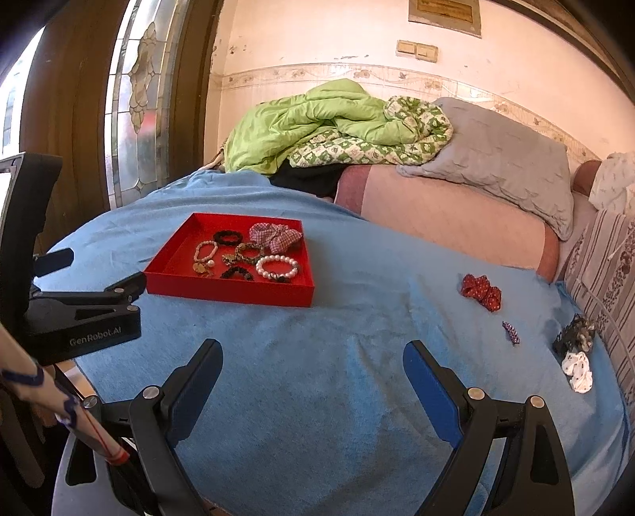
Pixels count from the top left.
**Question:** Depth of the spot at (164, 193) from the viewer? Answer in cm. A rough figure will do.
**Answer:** About 66 cm

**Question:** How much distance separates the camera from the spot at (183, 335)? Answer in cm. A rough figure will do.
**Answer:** About 25 cm

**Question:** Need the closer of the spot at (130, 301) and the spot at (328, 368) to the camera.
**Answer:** The spot at (130, 301)

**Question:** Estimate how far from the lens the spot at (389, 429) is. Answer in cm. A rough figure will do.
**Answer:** About 17 cm

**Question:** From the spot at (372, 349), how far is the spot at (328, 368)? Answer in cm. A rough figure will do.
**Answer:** About 6 cm

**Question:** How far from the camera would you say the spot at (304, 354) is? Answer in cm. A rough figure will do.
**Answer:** About 26 cm

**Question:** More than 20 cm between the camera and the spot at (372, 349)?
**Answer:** Yes

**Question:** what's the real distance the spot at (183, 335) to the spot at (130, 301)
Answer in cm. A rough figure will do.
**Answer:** About 12 cm

